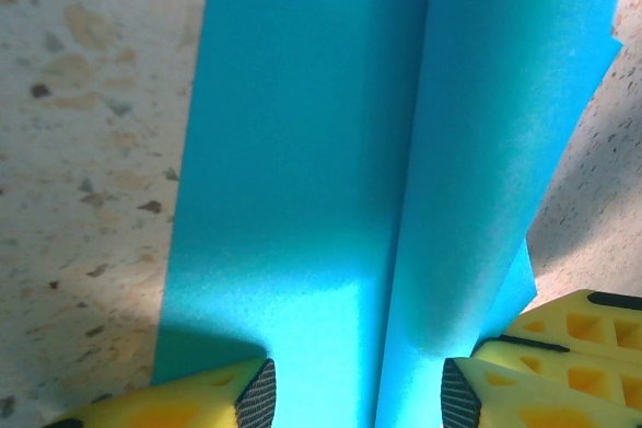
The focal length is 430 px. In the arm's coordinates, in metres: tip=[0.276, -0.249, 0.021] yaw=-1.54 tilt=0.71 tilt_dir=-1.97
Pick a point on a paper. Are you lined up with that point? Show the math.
Paper: at (317, 177)
Spot straight below the gripper: (326, 341)
Gap right in the picture ~ 0.001 m
Gap up in the picture ~ 0.047 m
Picture right, in the arm's axes = (cos(yaw), sin(yaw)) = (cos(-1.54), sin(-1.54)) = (0.031, -1.000)
Picture up, in the arm's axes = (-sin(yaw), cos(yaw)) = (1.000, 0.031)
Move = gap right * picture right + gap up * picture up = 0.001 * (0.031, -1.000) + 0.047 * (1.000, 0.031) = (0.047, 0.000) m
Target = tip + move = (0.276, -0.249) + (0.047, 0.000) = (0.323, -0.249) m
Distance to move = sqrt(0.047**2 + 0.000**2) = 0.047 m
Lined up (within 0.02 m)? 0.047 >= 0.02, so no
